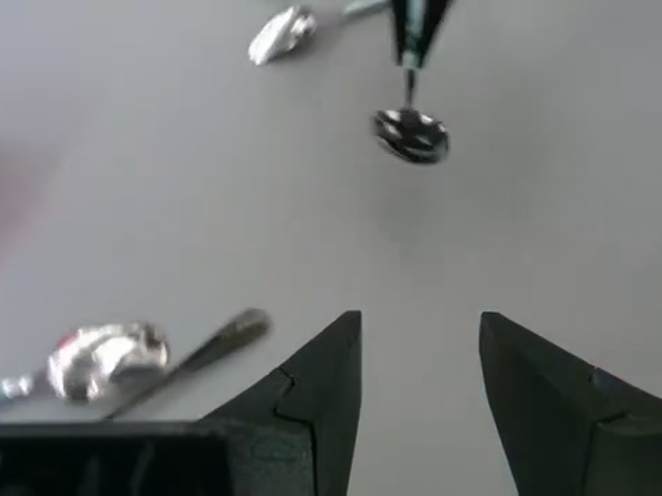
Before approaching the silver spoon near 112,356, the arm must first move 16 cm left and 8 cm down.
The remaining forward travel before the fingers are even with the silver spoon near 112,356 is 12 cm.
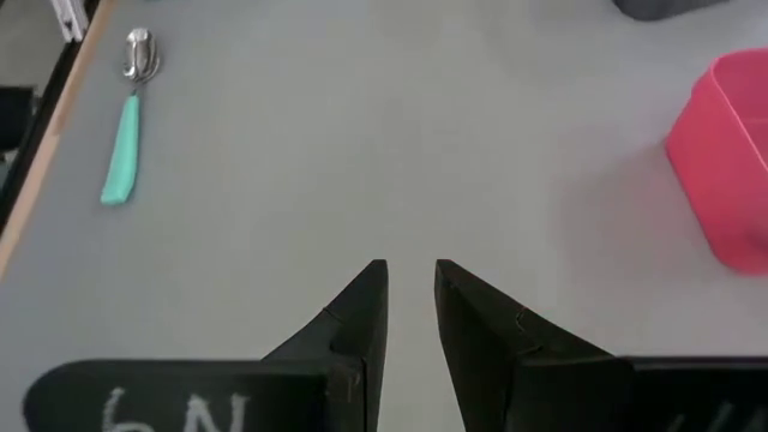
Before approaching the spoon near 142,55, the arm must first move 24 cm left and 7 cm up.
The remaining forward travel before the fingers are even with the spoon near 142,55 is 31 cm.
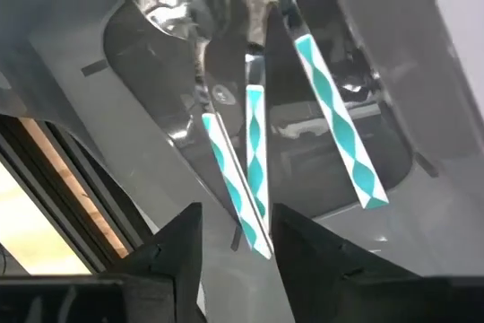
Before approaching the pale teal-patterned handle near 257,101, the arm must first move 1 cm right and 4 cm up.
The remaining forward travel before the fingers are even with the patterned handle near 368,188 is 5 cm.
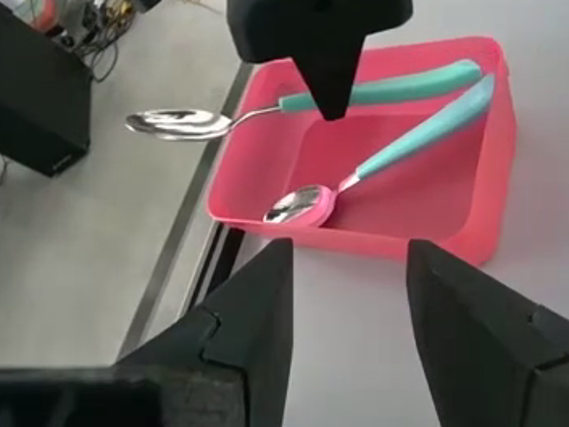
The remaining forward travel before the fingers are even with the teal-and-white striped handle near 463,110 is 21 cm.
